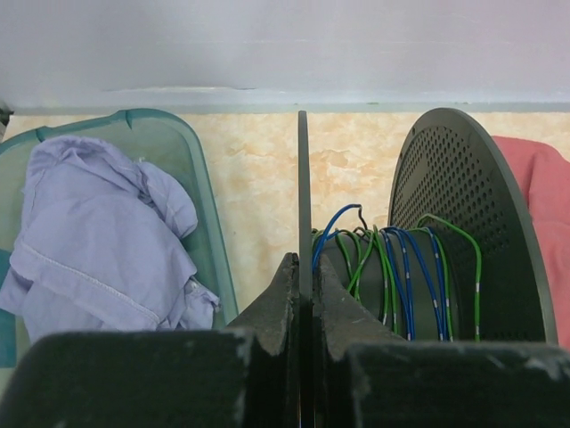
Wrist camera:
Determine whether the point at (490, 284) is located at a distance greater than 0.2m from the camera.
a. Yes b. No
b
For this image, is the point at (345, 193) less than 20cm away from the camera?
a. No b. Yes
a
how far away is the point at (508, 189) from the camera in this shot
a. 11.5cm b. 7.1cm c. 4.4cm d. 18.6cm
a
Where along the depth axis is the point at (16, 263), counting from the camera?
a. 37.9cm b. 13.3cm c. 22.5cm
a
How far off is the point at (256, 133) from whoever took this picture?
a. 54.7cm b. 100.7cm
a
